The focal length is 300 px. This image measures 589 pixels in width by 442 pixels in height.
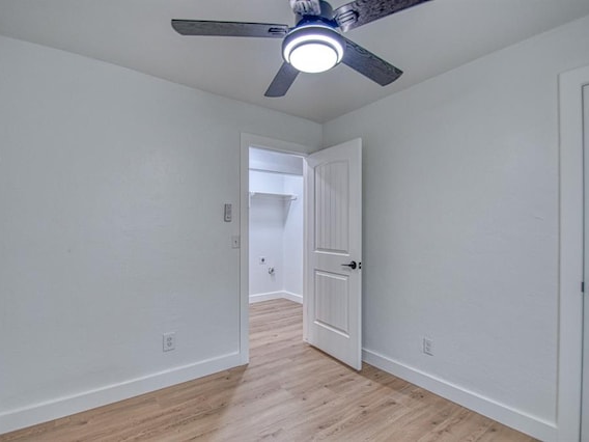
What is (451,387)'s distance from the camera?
2.24m

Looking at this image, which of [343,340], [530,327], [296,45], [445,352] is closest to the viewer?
[296,45]

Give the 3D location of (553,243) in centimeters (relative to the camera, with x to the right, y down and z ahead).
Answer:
(153, 13, 183)

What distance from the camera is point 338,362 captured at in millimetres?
2827

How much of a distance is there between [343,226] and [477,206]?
1.07m

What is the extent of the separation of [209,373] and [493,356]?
2139 mm

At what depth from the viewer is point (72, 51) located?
198cm

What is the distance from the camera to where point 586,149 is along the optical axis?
68.0 inches

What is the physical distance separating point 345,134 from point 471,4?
1.61m

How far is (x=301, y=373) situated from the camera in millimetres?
2616

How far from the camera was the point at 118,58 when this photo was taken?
6.81 feet

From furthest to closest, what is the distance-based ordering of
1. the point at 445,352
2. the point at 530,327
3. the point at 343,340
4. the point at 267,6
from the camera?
the point at 343,340
the point at 445,352
the point at 530,327
the point at 267,6

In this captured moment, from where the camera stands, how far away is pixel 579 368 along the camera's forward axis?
1729 millimetres

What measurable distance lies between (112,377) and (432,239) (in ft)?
8.52

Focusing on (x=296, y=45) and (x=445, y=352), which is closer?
(x=296, y=45)

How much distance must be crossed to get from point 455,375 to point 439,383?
0.16 meters

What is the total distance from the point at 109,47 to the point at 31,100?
23.5 inches

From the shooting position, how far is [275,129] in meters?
3.01

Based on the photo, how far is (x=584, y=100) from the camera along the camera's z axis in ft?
5.69

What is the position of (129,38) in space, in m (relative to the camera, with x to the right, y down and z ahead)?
(-1.03, -1.14, 1.86)

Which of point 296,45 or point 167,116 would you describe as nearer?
point 296,45

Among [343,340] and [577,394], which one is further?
[343,340]

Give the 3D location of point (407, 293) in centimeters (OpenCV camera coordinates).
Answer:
(94, 61, 257)
